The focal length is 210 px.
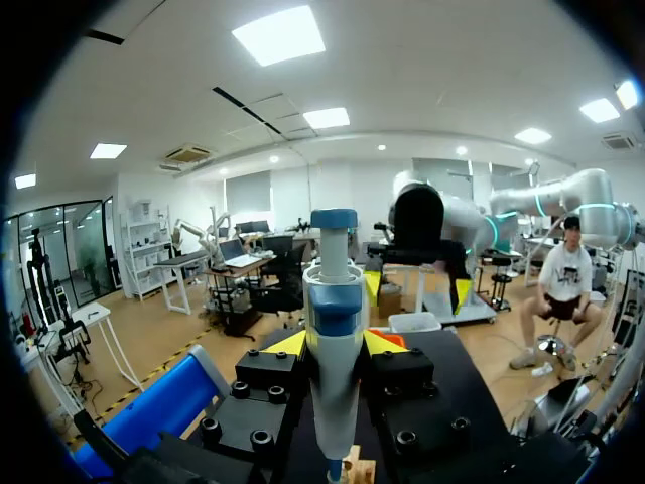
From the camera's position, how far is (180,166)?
3595mm

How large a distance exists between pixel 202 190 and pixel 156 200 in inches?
65.58

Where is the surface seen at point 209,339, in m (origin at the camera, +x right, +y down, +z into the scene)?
(-1.339, 0.947, 1.907)

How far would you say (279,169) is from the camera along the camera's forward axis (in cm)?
519.5

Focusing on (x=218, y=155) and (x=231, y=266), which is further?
(x=218, y=155)

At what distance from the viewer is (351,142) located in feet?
11.90

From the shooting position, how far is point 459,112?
2.15 metres

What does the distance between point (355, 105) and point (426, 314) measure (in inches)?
103.01

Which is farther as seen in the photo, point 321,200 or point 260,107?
point 321,200

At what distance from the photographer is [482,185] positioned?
176.12 inches

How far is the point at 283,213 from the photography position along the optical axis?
5.39 m

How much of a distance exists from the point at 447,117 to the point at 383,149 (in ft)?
6.10

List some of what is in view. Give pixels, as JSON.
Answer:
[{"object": "pipette", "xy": [333, 334]}]

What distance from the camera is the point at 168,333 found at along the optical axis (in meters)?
1.90

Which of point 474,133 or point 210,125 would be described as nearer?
point 210,125

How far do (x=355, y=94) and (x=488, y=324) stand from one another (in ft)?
9.90

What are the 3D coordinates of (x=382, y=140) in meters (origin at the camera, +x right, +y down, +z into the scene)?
(0.918, -2.049, 3.485)

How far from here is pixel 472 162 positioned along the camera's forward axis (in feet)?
14.49
